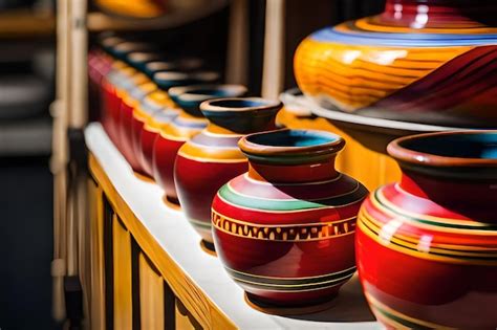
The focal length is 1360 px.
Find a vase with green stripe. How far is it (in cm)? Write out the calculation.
Location: (289, 220)
Opposite edges: (285, 308), (294, 130)
Size in the image = sqrt((294 - 285)^2 + (308 - 130)^2) = 178 px
Real size ≈ 19.5 cm
Depth = focal length * real size / size in the image = 1360 * 19.5 / 178 = 149.0 cm
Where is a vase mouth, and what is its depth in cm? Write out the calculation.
Location: (292, 146)
Opposite edges: (239, 146), (344, 145)
Size in the image = sqrt((344 - 239)^2 + (146 - 145)^2) = 105 px
Real size ≈ 11.6 cm
Depth = focal length * real size / size in the image = 1360 * 11.6 / 105 = 150.2 cm
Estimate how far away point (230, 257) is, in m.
1.499
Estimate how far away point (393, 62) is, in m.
1.590
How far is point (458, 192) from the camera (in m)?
1.289
